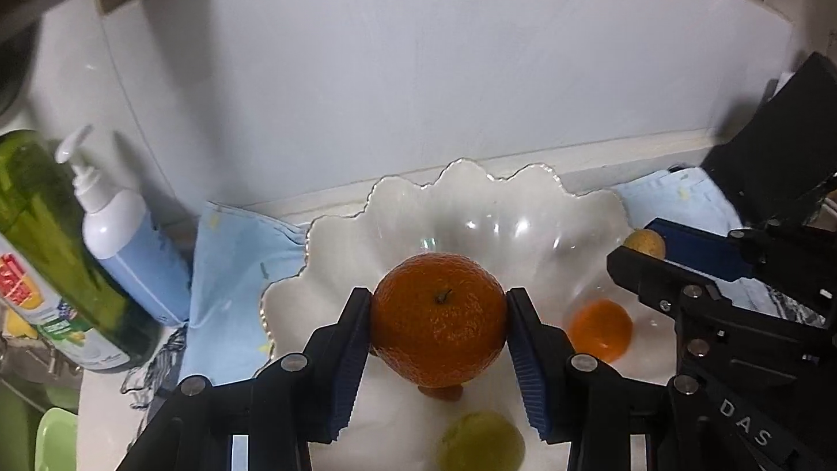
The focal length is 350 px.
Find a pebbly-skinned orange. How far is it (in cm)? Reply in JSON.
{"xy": [440, 320], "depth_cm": 9.5}
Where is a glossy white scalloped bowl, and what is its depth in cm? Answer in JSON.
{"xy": [489, 183], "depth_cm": 28.0}
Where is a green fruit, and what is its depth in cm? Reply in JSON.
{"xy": [480, 449], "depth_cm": 14.6}
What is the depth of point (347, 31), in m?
0.197
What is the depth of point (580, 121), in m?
0.300
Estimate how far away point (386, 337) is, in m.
0.099
